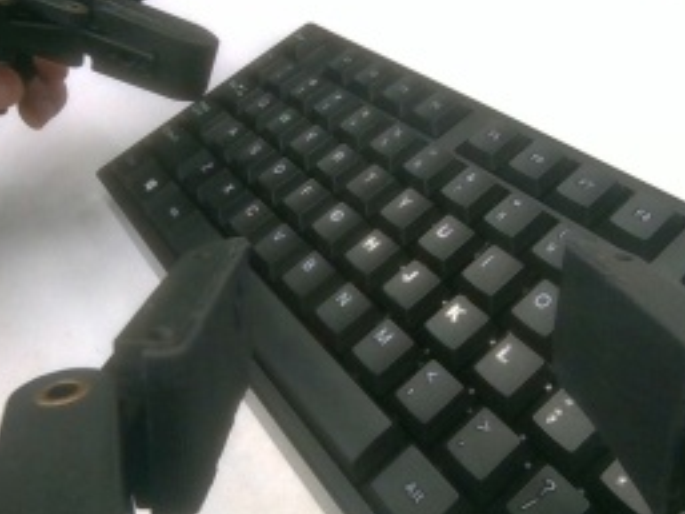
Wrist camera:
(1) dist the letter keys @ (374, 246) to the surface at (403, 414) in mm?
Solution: 55 mm
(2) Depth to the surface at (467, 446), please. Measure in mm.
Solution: 139 mm
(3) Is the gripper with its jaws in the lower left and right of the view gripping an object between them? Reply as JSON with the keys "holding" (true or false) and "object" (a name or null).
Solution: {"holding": false, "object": null}
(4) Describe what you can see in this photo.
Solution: A black computer keyboard lies at an angle on a plain white surface. Two dark gripper jaws reach in from the bottom left and the right, over the keyboard. At the top left, part of a hand is visible next to another dark object.
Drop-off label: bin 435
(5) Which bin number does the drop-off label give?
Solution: Bin 435
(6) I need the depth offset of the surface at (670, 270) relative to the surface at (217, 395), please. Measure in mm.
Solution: 72 mm
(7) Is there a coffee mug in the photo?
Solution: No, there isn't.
